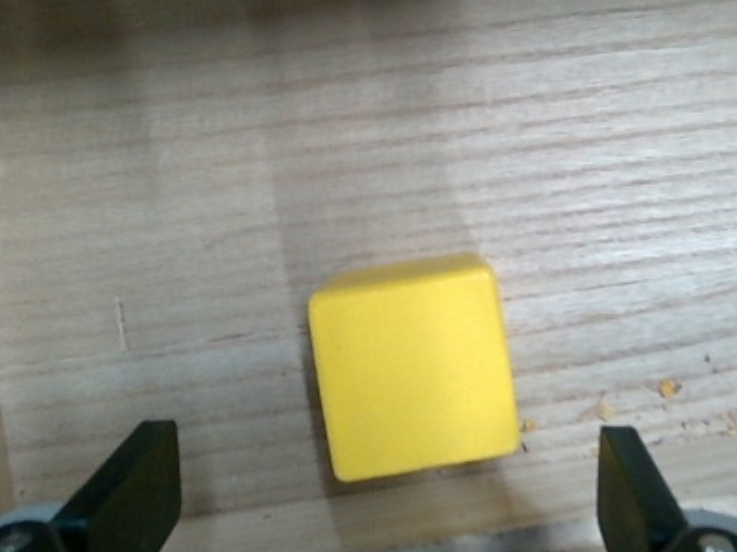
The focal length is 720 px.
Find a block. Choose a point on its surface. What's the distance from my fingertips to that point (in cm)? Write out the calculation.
Where the fingertips would meet: pixel (395, 443), depth ≈ 16.4 cm
Block: pixel (407, 336), depth ≈ 18.3 cm
Forward = object depth − fingertip depth = 18.3 − 16.4 = 1.9 cm
Right of the fingertips ≈ 0.2 cm
Down from the fingertips ≈ -2.0 cm
Distance = √(forward² + right² + down²) = √(1.9² + 0.2² + (-2.0)²) = 2.8 cm
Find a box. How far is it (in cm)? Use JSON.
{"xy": [715, 106], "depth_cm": 23.4}
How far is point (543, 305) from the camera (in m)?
0.234
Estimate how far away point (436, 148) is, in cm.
23.3
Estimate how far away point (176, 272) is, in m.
0.231
